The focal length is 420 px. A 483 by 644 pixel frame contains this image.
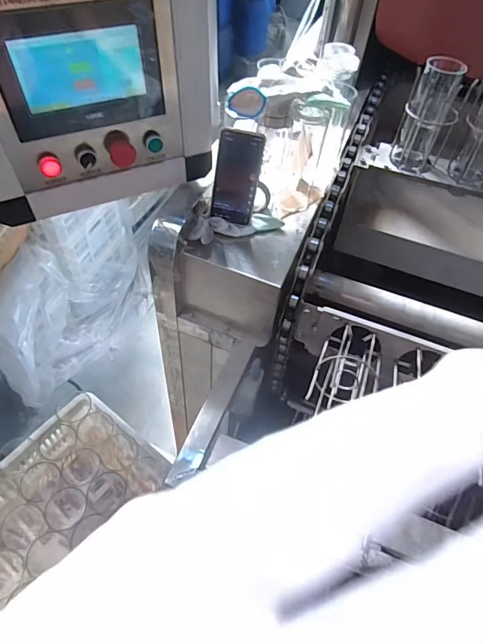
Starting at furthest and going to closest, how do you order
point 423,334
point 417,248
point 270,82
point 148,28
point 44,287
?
1. point 44,287
2. point 417,248
3. point 423,334
4. point 270,82
5. point 148,28

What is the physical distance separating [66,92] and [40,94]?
0.03 metres

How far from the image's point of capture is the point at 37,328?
1557 millimetres

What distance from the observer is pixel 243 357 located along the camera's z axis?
0.79 meters

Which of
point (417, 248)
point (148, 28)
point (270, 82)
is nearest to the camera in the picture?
point (148, 28)

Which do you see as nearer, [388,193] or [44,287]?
[388,193]

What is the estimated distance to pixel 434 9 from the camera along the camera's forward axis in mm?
999

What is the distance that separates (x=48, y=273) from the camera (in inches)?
61.47

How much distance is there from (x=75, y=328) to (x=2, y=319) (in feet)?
1.75

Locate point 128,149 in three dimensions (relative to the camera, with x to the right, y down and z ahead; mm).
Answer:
(-171, -261, 616)

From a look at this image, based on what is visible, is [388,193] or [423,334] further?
[388,193]

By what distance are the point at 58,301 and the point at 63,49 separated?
1267 millimetres

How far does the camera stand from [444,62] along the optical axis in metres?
0.70

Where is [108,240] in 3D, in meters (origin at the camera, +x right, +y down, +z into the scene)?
(-0.617, -0.380, 1.910)

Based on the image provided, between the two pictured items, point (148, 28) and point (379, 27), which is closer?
point (148, 28)

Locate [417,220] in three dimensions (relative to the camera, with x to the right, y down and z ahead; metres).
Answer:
(0.429, -0.248, 1.001)

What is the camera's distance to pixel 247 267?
709mm

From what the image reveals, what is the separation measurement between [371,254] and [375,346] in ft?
1.50

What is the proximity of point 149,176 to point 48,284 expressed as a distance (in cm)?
105.1

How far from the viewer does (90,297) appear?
1.92 metres

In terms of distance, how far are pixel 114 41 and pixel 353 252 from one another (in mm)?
746

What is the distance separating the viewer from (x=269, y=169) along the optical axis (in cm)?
88.4

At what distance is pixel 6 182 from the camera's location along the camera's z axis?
23.01 inches
